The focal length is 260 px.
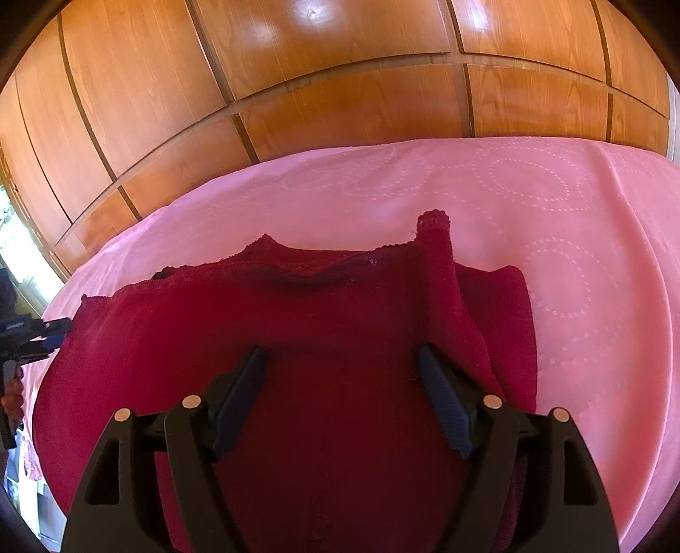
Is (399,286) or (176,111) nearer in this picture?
(399,286)

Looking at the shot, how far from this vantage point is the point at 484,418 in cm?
6.6

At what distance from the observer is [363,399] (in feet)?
0.36

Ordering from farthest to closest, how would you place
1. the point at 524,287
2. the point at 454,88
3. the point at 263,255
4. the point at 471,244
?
the point at 454,88
the point at 263,255
the point at 471,244
the point at 524,287

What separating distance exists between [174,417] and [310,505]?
0.225 feet

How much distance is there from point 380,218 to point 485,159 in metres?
0.17

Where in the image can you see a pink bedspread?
(573, 255)

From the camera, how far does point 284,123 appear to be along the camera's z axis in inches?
15.15

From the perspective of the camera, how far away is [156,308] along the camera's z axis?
0.585 ft

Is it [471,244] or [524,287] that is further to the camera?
[471,244]

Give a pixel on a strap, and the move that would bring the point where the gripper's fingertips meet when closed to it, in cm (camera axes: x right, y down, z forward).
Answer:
(433, 229), offset (5.5, -6.9, 1.9)

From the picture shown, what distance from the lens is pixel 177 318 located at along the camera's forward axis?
0.537ft

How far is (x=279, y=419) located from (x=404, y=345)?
0.232ft

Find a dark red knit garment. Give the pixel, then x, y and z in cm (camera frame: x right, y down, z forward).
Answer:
(340, 340), at (0.0, 2.9, 13.1)

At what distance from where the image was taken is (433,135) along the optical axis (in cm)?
38.6

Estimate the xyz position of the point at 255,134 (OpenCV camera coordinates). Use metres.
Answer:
(-0.151, -0.268, 0.398)

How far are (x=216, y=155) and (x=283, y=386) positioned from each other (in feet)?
1.57

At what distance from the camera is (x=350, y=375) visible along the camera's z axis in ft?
0.39

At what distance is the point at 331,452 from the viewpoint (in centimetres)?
9.7

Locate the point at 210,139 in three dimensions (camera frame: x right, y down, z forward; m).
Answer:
(-0.247, -0.274, 0.399)
